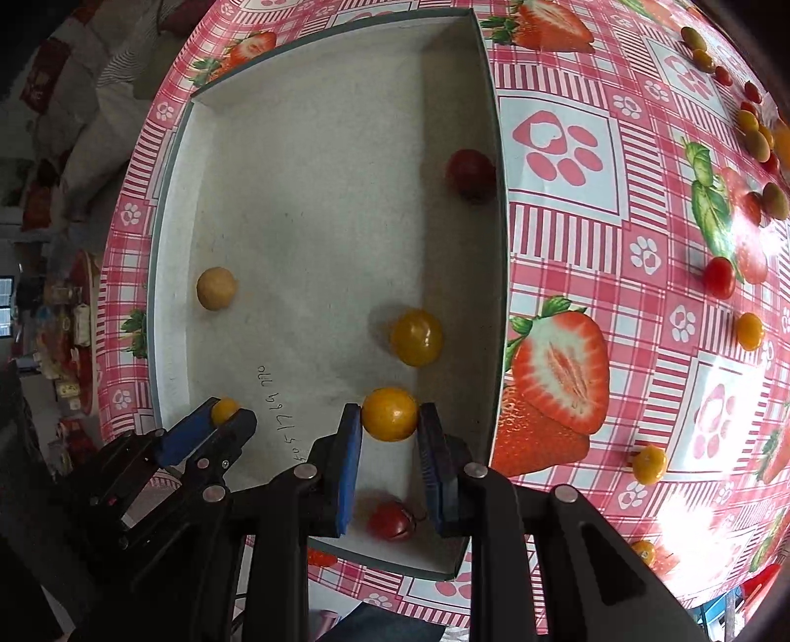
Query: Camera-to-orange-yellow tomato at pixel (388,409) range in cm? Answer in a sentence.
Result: The orange-yellow tomato at pixel (388,409) sits about 11.3 centimetres away.
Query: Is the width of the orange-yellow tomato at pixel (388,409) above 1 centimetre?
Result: Yes.
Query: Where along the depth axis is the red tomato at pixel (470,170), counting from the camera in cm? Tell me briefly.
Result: About 11.0 centimetres from the camera.
